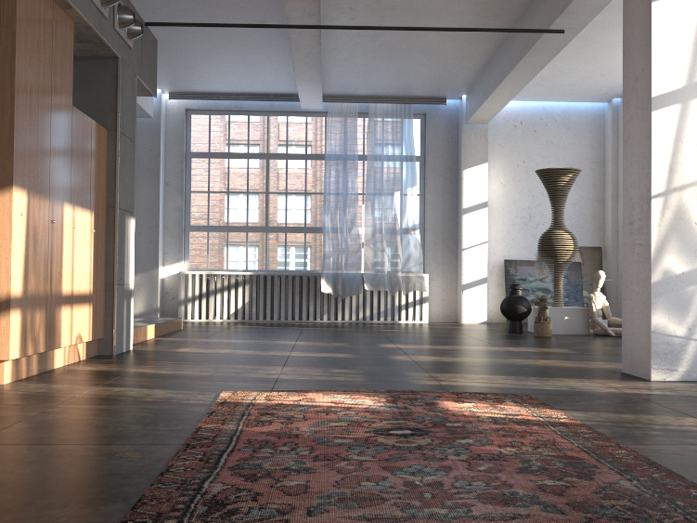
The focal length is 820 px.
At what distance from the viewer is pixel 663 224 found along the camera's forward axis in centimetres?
579

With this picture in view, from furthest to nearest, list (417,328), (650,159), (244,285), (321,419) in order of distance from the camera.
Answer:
(244,285) > (417,328) > (650,159) > (321,419)

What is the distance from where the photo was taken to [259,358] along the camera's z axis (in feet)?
23.9

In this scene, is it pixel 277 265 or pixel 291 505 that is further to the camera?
pixel 277 265

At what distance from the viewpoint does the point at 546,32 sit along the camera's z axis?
28.5 ft

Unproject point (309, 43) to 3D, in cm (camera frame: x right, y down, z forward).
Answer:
(-46, -256, 966)

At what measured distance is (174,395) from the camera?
4.84m

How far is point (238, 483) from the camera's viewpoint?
2675mm

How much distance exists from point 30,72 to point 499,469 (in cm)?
427

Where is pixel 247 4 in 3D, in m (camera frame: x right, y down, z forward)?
(-1.20, -3.05, 9.78)

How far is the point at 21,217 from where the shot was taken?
17.8ft

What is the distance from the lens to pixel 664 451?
10.8 feet

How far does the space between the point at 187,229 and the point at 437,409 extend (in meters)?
10.9

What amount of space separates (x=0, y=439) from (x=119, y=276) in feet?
14.0

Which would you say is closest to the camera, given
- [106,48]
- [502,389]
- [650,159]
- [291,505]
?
[291,505]

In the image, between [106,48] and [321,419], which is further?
[106,48]

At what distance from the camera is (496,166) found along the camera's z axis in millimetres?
14768

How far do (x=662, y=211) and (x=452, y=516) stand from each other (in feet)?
13.5

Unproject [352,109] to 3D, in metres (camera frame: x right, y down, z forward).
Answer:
(0.06, -2.69, 14.52)

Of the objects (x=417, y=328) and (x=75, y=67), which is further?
(x=417, y=328)

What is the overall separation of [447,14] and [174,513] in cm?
872

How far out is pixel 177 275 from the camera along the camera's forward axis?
573 inches

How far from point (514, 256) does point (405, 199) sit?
2.25 m
